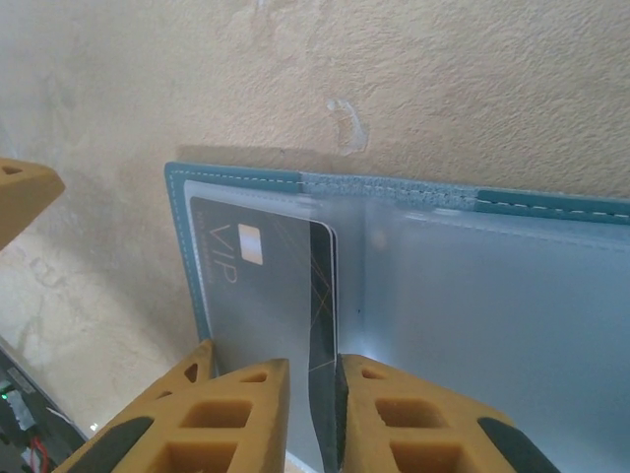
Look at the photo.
Please tell me whether the spot at pixel (x=97, y=107) or the spot at pixel (x=387, y=119) is farther from the camera. spot at pixel (x=97, y=107)
Tell me how far into the scene the spot at pixel (x=310, y=344) sits, measured from the camera. Use mm. 107
closer to camera: the spot at pixel (x=277, y=288) or the spot at pixel (x=564, y=264)? spot at pixel (x=564, y=264)
Estimate the camera's range to the spot at pixel (x=459, y=254). Use mm. 81
Report the depth value at the spot at pixel (x=549, y=385). Use mm. 78
Straight-line distance, the spot at pixel (x=310, y=344) to the spot at pixel (x=564, y=264) (mm)? 64
What's the length of the vector from the spot at pixel (x=277, y=288) to the spot at pixel (x=549, y=385) (mm)? 68
Find the distance between the spot at pixel (x=97, y=107) and the spot at pixel (x=459, y=254). Use mm. 152
